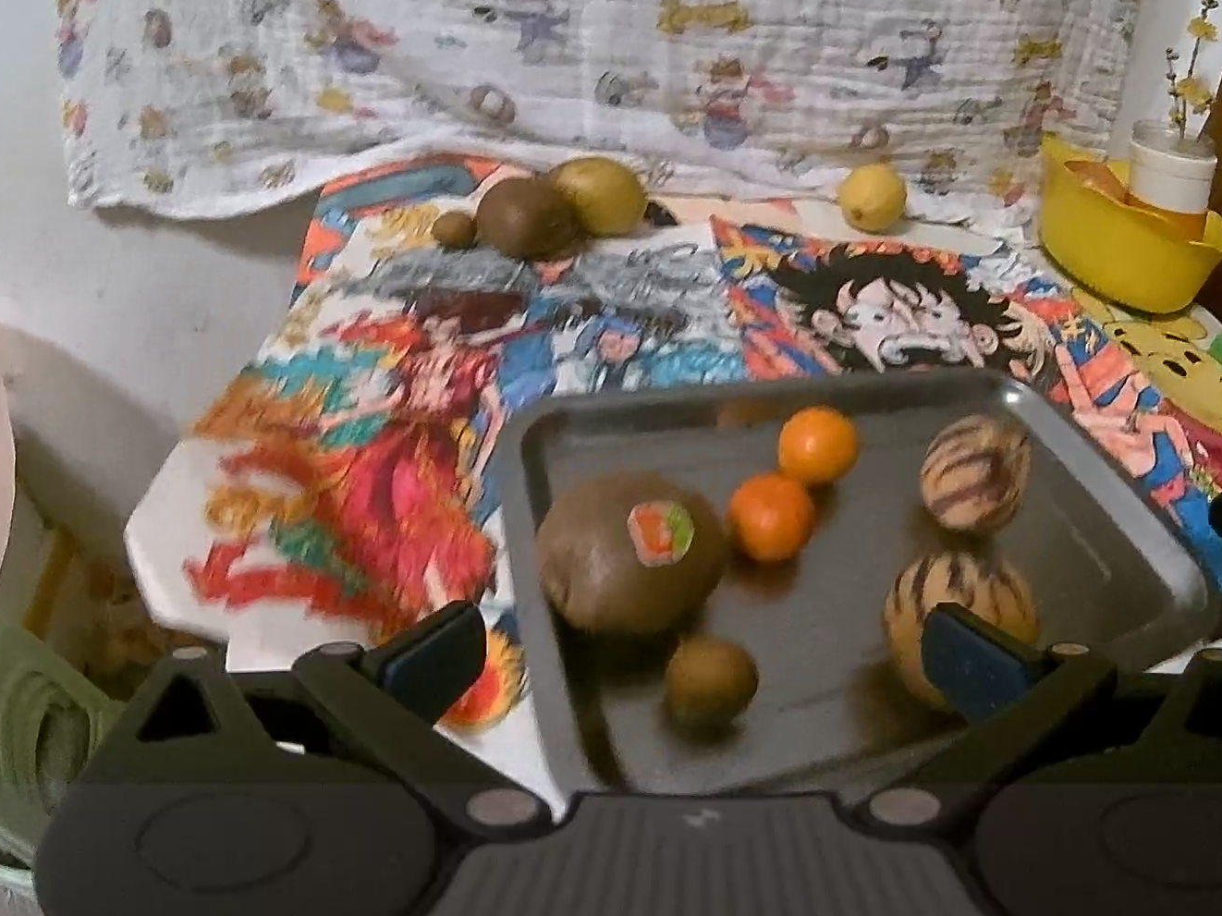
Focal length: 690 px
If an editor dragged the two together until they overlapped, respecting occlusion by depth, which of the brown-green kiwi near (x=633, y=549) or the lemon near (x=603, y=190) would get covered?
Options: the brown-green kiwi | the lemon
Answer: the lemon
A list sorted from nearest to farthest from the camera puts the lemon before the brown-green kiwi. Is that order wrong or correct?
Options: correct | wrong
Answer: wrong
